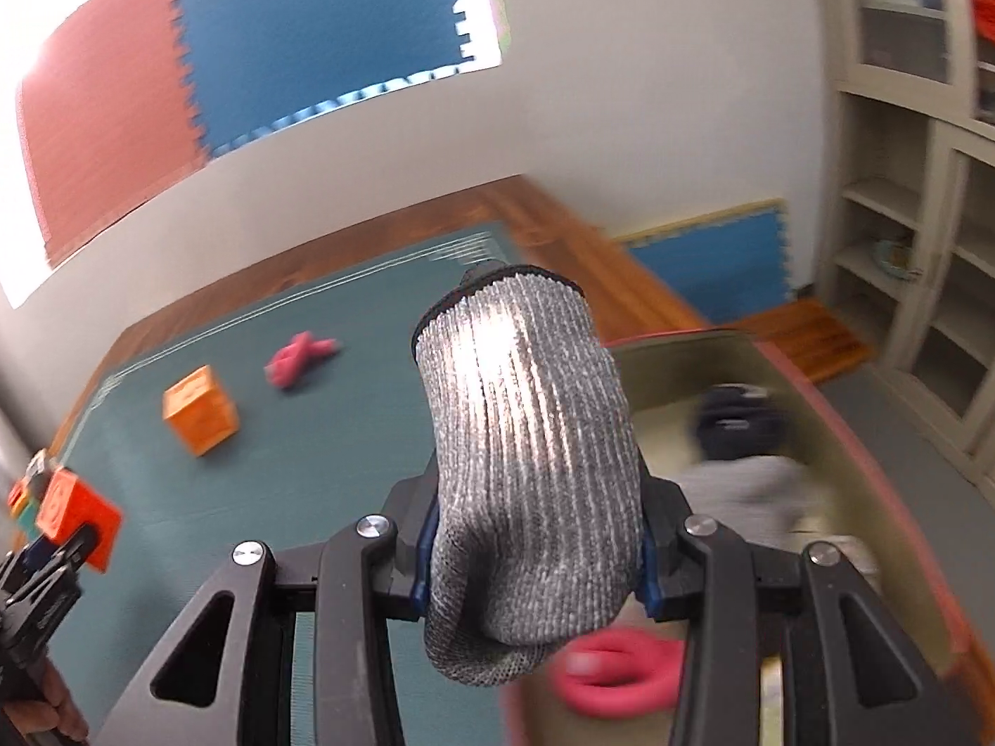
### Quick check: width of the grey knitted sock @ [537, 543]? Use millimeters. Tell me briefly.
The grey knitted sock @ [537, 543] is approximately 41 millimeters in width.

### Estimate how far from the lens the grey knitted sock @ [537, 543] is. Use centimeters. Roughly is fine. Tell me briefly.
From the lens, the grey knitted sock @ [537, 543] is about 7 centimeters away.

